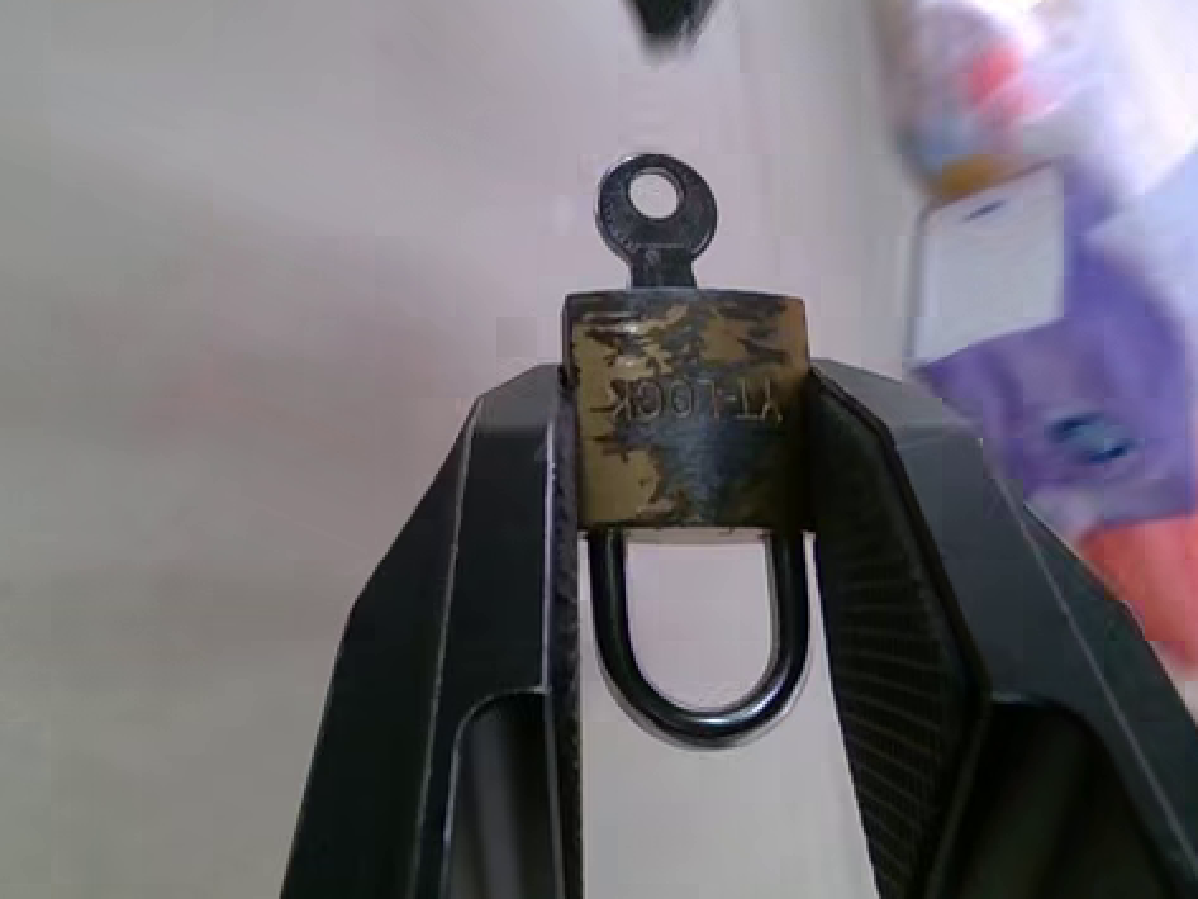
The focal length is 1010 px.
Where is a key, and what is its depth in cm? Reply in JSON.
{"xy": [649, 219], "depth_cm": 10.3}
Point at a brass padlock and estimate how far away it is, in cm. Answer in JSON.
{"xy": [692, 408], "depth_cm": 9.0}
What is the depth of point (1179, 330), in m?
0.350
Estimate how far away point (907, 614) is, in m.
0.066
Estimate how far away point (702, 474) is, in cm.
8.8
